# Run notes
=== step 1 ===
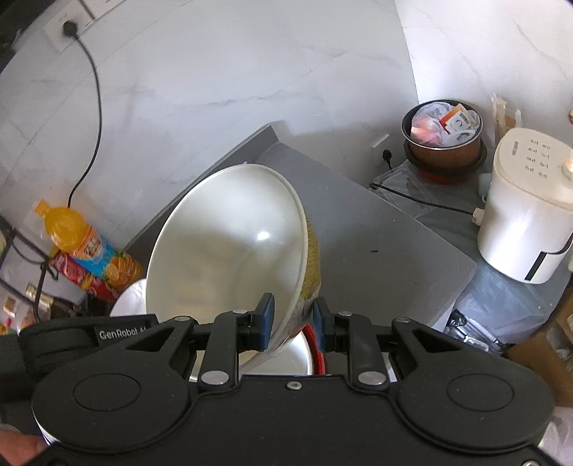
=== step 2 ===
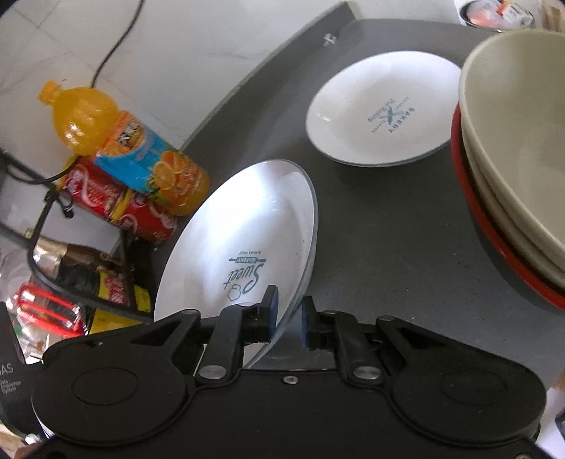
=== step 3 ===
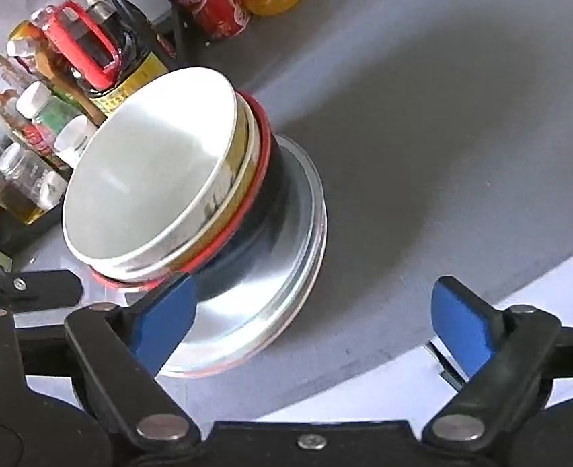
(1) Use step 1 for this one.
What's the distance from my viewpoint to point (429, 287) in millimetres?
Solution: Seen from the camera, point (429, 287) lies at a depth of 278 mm.
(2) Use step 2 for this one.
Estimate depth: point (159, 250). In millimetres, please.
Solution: Along the camera's viewing axis, point (159, 250) is 376 mm out.
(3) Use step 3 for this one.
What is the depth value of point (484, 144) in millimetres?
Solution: The picture puts point (484, 144) at a depth of 366 mm.
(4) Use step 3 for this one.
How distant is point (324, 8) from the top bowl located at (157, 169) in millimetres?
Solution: Measured in 3D, the distance from the top bowl located at (157, 169) to point (324, 8) is 299 mm.
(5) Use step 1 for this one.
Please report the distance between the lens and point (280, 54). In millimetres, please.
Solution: Point (280, 54) sits 490 mm from the camera.
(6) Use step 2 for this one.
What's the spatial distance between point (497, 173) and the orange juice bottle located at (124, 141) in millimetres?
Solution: The actual distance between point (497, 173) and the orange juice bottle located at (124, 141) is close to 334 mm.
